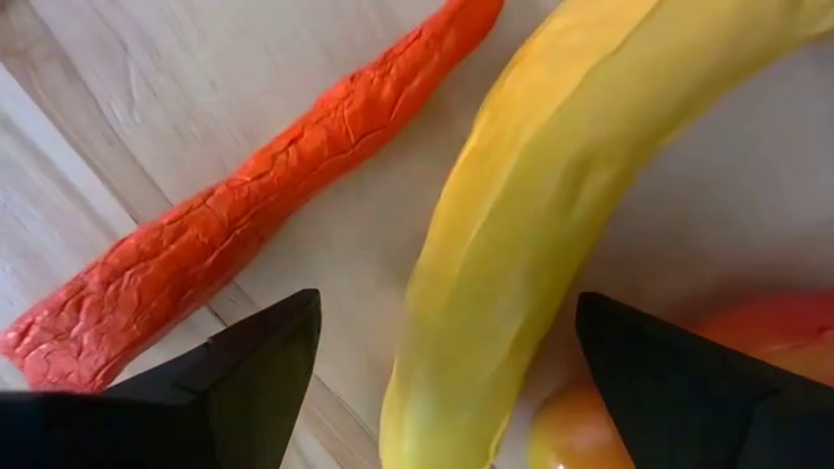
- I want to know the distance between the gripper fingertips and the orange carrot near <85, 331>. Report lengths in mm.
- 90 mm
